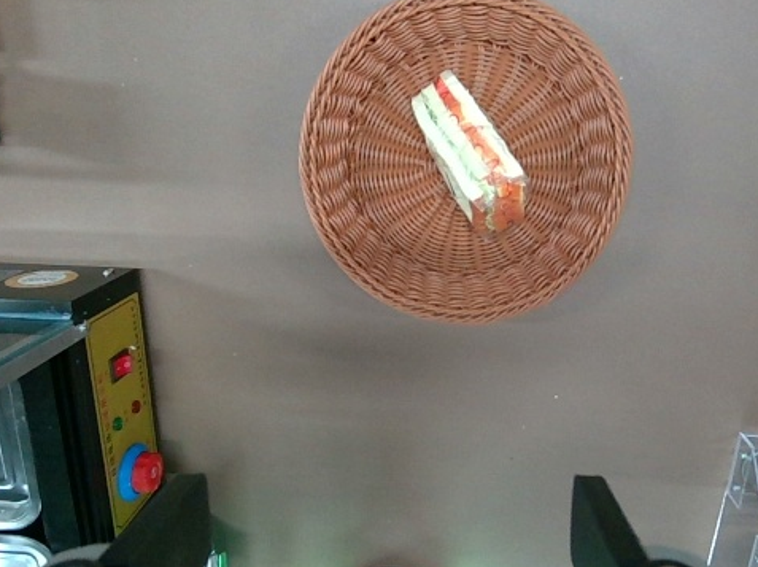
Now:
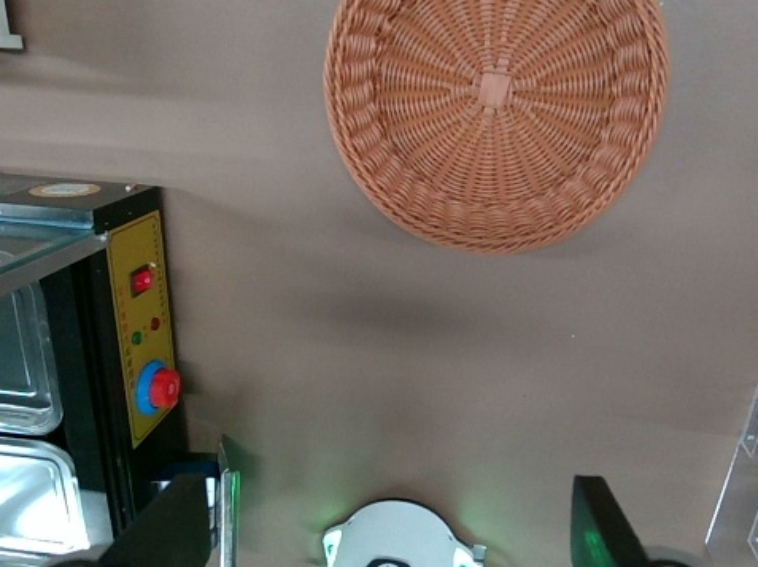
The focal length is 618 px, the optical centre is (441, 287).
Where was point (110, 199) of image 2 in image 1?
[89, 287]
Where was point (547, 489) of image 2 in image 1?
[539, 551]
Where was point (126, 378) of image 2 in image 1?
[107, 465]
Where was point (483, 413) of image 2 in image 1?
[471, 478]
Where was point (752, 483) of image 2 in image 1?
[741, 533]
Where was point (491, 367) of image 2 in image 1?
[477, 431]
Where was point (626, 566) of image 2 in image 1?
on the gripper
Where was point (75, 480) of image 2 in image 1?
out of view
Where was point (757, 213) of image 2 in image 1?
[726, 270]
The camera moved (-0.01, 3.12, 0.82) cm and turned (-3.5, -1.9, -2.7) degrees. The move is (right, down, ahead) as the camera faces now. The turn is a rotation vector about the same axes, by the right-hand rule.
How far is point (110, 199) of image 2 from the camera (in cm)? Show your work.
In image 1: (89, 287)
Lens distortion: small
Corrected for the turn = (89, 287) rotated by (3.5, 1.9, 2.7) degrees = (116, 234)
Disparity in y = 234 - 199 = 35 px
Pixels from centre = 234 - 287 = -53 px
Depth = (focal length * move down - pixels from centre * move ahead) / disparity = (618 * 3.12 - (-53) * 0.82) / 35 = (1928.16 - (-43.46)) / 35 = 1971.62 / 35 = 56.3 cm
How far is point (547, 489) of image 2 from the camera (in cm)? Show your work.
In image 1: (539, 551)
Lens distortion: small
Corrected for the turn = (539, 551) rotated by (3.5, 1.9, 2.7) degrees = (546, 513)
Disparity in y = 513 - 489 = 24 px
Pixels from centre = 513 - 287 = 226 px
Depth = (focal length * move down - pixels from centre * move ahead) / disparity = (618 * 3.12 - 226 * 0.82) / 24 = (1928.16 - 185.32) / 24 = 1742.84 / 24 = 72.6 cm
